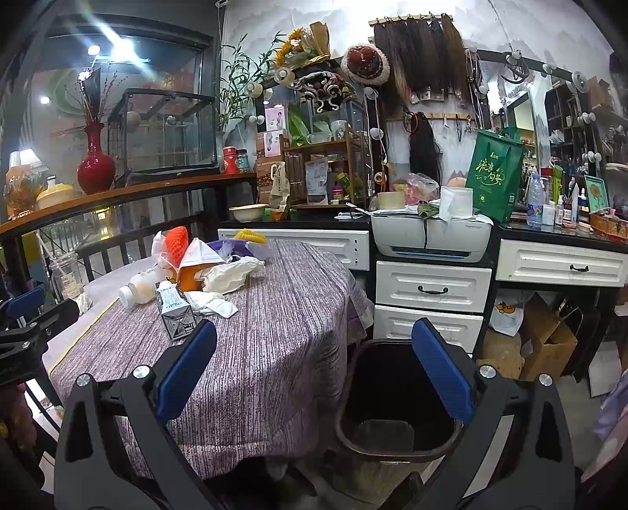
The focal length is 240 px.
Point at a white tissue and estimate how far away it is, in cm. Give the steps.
Location: (223, 278)
Endpoints: (227, 263), (235, 290)
Apparent size = sqrt((235 - 227)^2 + (290 - 263)^2) = 28 px
True size ≈ 5.1 cm
Depth = focal length * true size / apparent size = 240 * 5.1 / 28 = 43.7 cm
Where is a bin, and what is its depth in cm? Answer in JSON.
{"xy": [393, 425], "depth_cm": 52.5}
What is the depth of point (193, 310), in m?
0.356
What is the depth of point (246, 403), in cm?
21.4
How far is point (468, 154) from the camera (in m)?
0.909
